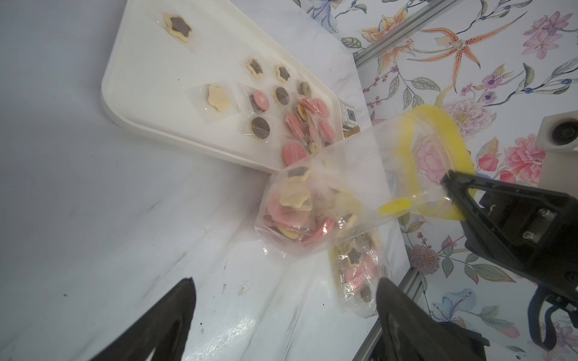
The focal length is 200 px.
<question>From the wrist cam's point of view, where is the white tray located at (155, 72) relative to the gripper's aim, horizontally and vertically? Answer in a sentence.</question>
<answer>You'd go 136 millimetres left and 83 millimetres up.</answer>
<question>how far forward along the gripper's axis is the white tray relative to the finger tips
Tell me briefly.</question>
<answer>Roughly 172 millimetres.</answer>
